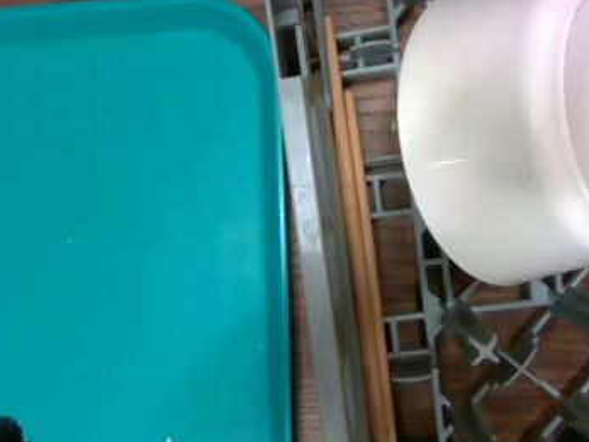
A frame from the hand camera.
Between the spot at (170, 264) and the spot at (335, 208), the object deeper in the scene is the spot at (170, 264).
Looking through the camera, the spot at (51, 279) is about 315 mm away.
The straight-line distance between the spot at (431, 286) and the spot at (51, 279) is 213 mm.
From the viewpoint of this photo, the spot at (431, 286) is 277 mm away.
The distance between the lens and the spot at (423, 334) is 280 mm.
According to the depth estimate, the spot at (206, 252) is 303 mm from the camera.
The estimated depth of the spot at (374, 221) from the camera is 288 mm.
